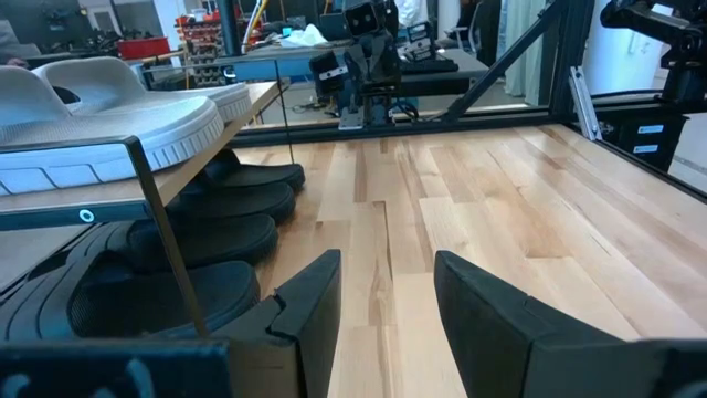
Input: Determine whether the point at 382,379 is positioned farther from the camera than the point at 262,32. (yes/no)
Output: no
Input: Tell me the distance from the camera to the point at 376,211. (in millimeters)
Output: The point at 376,211 lies at roughly 419 millimetres from the camera.
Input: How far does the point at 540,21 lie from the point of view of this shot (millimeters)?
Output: The estimated depth of the point at 540,21 from the camera is 659 millimetres.
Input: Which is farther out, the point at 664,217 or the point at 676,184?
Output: Measured from the camera, the farther of the point at 664,217 and the point at 676,184 is the point at 676,184.
